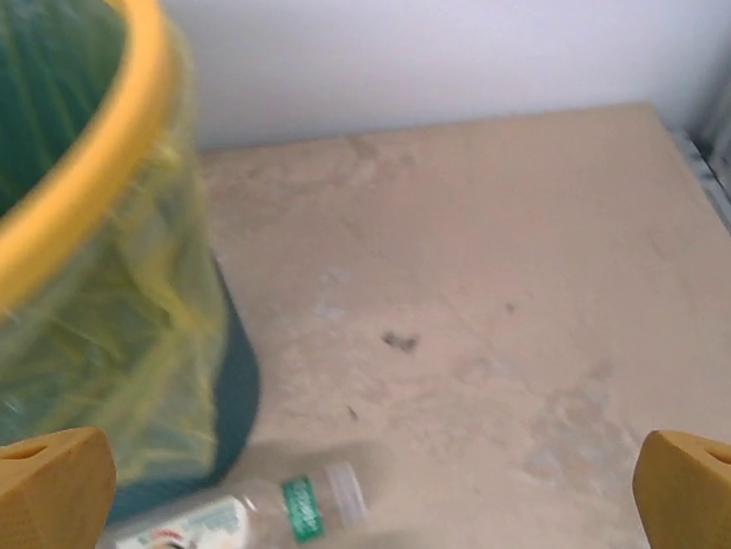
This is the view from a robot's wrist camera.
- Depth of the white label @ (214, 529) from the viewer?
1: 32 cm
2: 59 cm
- 1
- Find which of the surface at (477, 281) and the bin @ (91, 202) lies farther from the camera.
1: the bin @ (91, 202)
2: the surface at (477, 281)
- 2
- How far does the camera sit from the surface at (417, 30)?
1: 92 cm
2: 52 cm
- 2
